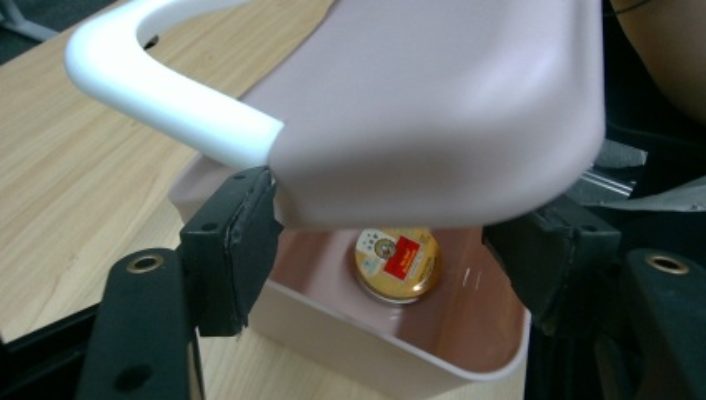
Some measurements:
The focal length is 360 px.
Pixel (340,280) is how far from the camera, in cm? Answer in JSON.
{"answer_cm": 29.5}
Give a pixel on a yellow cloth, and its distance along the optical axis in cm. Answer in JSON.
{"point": null, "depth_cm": null}
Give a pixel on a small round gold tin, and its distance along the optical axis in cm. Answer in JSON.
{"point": [398, 265], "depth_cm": 28.4}
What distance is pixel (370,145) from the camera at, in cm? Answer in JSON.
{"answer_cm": 8.6}
